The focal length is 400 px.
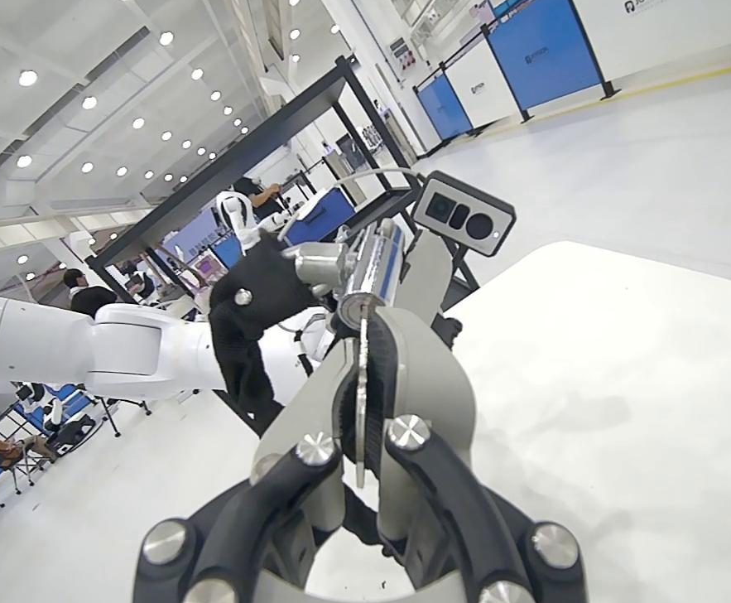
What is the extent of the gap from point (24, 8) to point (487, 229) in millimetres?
5097

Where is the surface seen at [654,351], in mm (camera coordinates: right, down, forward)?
(288, 48, 375)

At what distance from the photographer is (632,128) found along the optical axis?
271.8 cm

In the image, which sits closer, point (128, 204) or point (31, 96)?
point (31, 96)

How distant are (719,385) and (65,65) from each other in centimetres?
599.8

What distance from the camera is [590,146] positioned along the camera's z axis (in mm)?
2954

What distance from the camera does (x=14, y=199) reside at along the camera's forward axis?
5150 millimetres

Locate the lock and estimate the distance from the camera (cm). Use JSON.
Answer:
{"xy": [372, 269], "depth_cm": 14.2}

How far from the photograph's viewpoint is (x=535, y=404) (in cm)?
41.2

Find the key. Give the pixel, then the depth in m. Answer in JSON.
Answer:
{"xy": [363, 389], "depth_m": 0.114}

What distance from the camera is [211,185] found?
104.5cm

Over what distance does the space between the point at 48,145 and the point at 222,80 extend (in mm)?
2540

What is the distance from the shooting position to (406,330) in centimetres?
11.2

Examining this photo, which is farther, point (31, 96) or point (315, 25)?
point (315, 25)

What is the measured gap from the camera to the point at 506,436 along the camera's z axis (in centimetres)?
40.0

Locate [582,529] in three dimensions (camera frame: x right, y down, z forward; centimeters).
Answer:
(16.6, 17.4, 27.9)

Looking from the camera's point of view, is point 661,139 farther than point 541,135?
No

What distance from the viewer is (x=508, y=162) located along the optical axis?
3.86 meters

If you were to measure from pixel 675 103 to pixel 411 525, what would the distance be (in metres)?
3.62
